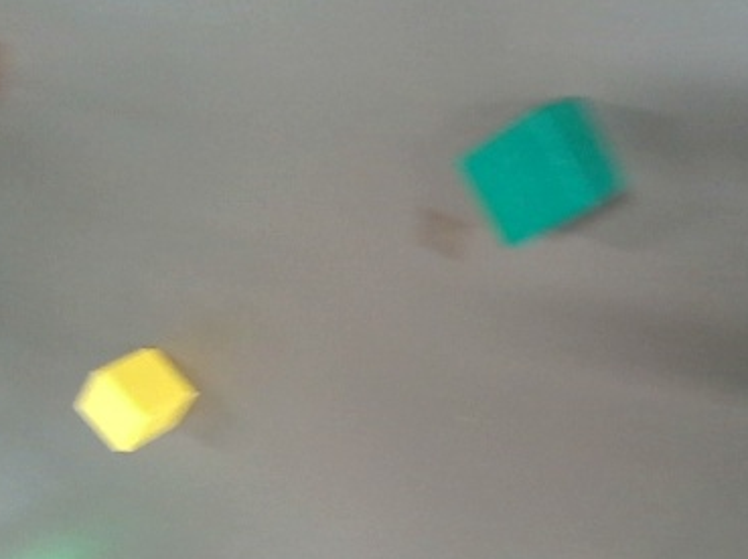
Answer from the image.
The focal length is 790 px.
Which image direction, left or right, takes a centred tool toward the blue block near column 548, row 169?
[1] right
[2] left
[1]
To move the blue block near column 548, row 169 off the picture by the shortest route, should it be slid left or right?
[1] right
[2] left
[1]
